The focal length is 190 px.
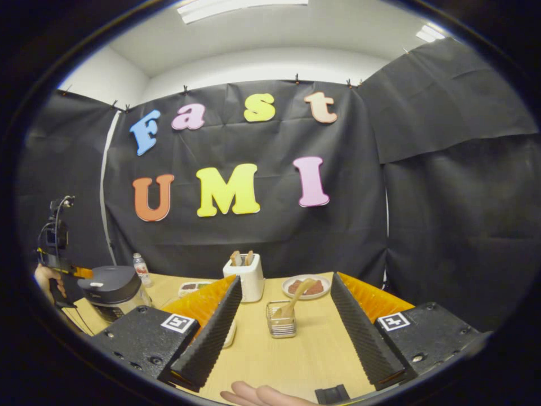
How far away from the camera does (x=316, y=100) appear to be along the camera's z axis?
1.029 m

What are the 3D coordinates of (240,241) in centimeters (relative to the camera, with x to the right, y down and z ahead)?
(-16.4, 23.5, 94.8)

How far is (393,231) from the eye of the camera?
2.840 feet

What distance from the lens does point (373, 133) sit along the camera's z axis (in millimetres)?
966

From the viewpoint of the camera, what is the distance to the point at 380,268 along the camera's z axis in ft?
2.975

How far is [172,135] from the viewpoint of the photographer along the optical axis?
980mm

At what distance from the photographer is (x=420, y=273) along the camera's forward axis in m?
0.626

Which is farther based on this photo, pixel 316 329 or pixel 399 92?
pixel 399 92

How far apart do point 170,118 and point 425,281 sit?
1892 mm

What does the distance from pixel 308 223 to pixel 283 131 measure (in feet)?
2.093

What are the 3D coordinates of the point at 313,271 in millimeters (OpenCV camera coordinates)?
(232, 432, 920)

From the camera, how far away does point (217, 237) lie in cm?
95.4

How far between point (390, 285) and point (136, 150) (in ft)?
6.315

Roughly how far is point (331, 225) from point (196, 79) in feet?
5.258

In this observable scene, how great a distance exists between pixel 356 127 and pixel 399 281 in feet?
3.684

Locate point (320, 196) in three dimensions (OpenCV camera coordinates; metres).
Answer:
(0.267, -0.040, 0.946)

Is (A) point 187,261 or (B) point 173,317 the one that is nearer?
(B) point 173,317

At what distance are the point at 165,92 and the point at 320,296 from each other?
1.849 metres

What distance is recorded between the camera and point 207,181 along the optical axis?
3.284 ft

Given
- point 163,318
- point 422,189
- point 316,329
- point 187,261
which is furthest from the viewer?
point 187,261

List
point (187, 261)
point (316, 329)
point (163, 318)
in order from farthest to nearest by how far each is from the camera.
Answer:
point (187, 261), point (316, 329), point (163, 318)

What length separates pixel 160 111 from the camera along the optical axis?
0.956 meters

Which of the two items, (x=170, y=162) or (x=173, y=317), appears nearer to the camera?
(x=173, y=317)
